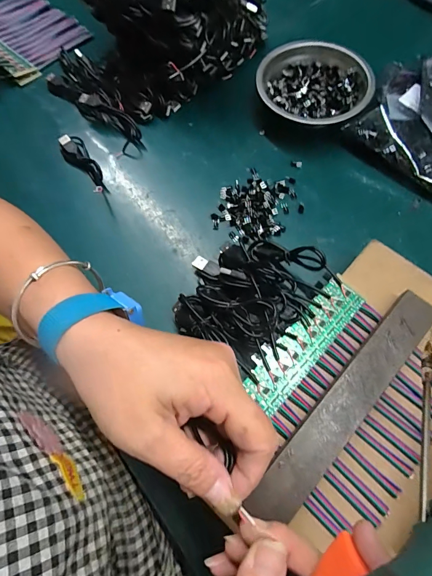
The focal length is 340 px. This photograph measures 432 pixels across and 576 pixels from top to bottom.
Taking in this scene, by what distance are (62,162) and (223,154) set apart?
0.622 ft

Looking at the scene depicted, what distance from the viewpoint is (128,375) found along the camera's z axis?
16.7 centimetres

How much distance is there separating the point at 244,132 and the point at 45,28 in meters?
0.36

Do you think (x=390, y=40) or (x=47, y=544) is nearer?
(x=47, y=544)

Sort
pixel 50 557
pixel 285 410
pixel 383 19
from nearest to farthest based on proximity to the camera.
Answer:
pixel 50 557
pixel 285 410
pixel 383 19

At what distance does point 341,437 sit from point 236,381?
11.5 centimetres

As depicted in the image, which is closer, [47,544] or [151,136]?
[47,544]

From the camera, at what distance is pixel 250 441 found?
170 mm

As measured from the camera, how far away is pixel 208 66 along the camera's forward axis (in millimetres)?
417

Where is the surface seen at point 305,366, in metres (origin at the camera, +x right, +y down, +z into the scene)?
(0.071, 0.062, 0.271)

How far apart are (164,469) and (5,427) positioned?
0.391 ft

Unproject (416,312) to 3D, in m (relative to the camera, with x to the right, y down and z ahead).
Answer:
(0.159, 0.020, 0.270)

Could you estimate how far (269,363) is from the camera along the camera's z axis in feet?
0.89

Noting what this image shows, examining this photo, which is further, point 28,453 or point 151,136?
point 151,136

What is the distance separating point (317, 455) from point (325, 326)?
0.324ft

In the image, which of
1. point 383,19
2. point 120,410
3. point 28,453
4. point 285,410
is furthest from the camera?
point 383,19

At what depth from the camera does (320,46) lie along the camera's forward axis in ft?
1.41

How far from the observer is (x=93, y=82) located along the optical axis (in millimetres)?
431

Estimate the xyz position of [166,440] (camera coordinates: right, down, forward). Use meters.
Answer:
(-0.024, 0.073, 0.164)

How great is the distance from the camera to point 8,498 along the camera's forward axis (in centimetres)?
18.3

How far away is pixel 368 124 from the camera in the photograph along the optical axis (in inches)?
14.79

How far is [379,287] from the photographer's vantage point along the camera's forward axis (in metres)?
0.30

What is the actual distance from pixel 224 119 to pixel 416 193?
0.785 feet
